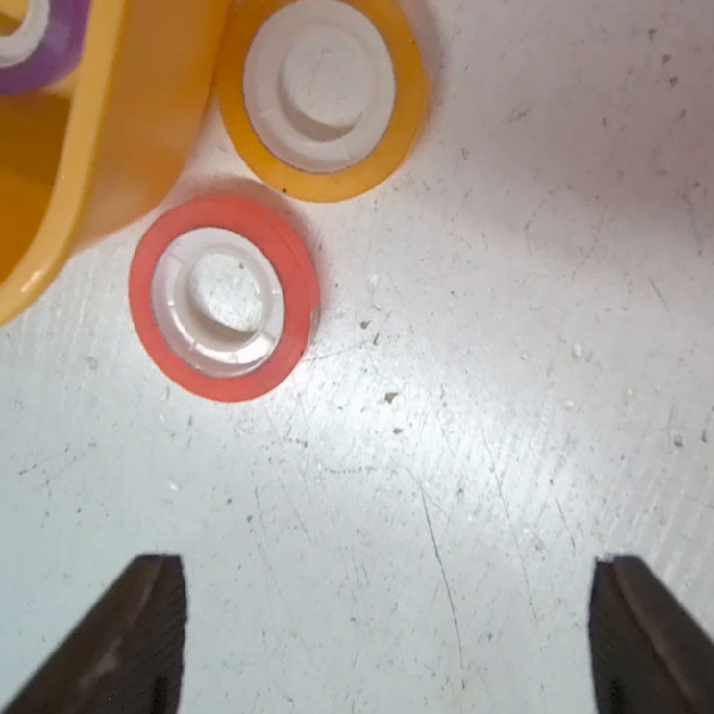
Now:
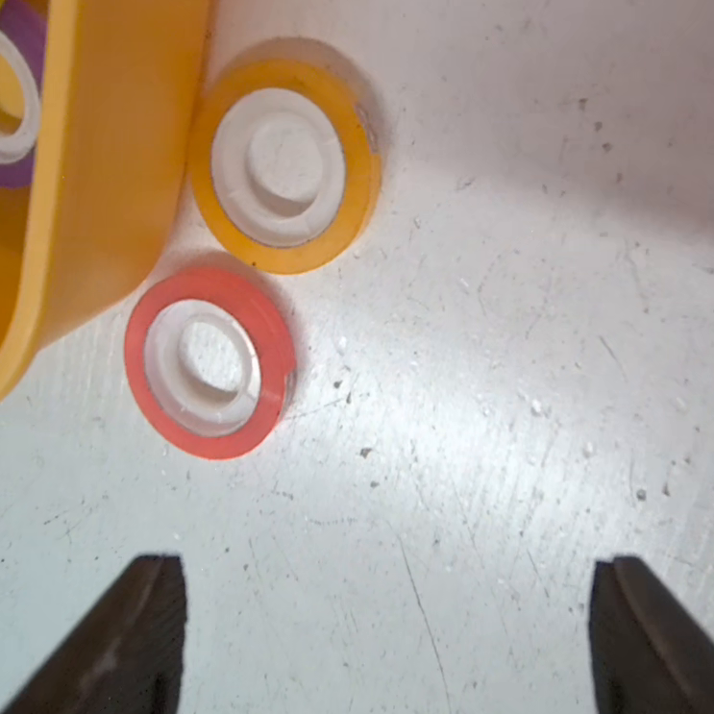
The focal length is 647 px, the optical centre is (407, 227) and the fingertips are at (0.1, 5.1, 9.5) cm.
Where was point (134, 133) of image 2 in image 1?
[175, 27]
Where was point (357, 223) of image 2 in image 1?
[402, 151]
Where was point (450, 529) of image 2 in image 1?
[475, 478]
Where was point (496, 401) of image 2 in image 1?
[535, 344]
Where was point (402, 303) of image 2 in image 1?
[442, 238]
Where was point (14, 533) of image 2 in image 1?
out of view
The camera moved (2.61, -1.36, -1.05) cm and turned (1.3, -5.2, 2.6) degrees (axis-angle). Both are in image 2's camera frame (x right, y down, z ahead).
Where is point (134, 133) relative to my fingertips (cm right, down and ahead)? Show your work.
In image 1: (175, 27)
Lens distortion: small
Corrected for the turn = (175, 27) rotated by (-1.3, 5.2, -2.6) degrees = (232, 57)
Parallax in x = 232 − 134 = 98 px
Pixels from centre = 232 − 407 = -175 px
Depth = (focal length × move right − pixels from centre × move ahead) ÷ parallax = (647 × 2.61 − (-175) × (-1.05)) ÷ 98 = (1688.67 − 183.75) ÷ 98 = 1504.92 ÷ 98 = 15.4 cm
Right of the camera = (x − centre x) × depth ÷ focal length = (134 − 407) × 15.4 ÷ 647 = -6.5 cm
Down from the camera = (y − centre y) × depth ÷ focal length = (133 − 227) × 15.4 ÷ 647 = -2.2 cm
Offset = (right, down, depth) − fingertips = (-6.5, -2.2, 15.4) − (0.1, 5.1, 9.5) = (-6.6, -7.3, 5.9) cm
Between the fingers? no
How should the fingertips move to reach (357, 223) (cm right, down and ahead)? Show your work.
In image 1: (402, 151)
Lens distortion: small
Corrected for the turn = (402, 151) rotated by (-1.3, 5.2, -2.6) degrees = (458, 165)
Parallax in x = 458 − 357 = 101 px
Pixels from centre = 458 − 407 = 51 px
Depth = (focal length × move right − pixels from centre × move ahead) ÷ parallax = (647 × 2.61 − 51 × (-1.05)) ÷ 101 = (1688.67 − (-53.55)) ÷ 101 = 1742.22 ÷ 101 = 17.2 cm
Right of the camera = (x − centre x) × depth ÷ focal length = (357 − 407) × 17.2 ÷ 647 = -1.3 cm
Down from the camera = (y − centre y) × depth ÷ focal length = (223 − 227) × 17.2 ÷ 647 = -0.1 cm
Offset = (right, down, depth) − fingertips = (-1.3, -0.1, 17.2) − (0.1, 5.1, 9.5) = (-1.4, -5.2, 7.7) cm
Between the fingers? no
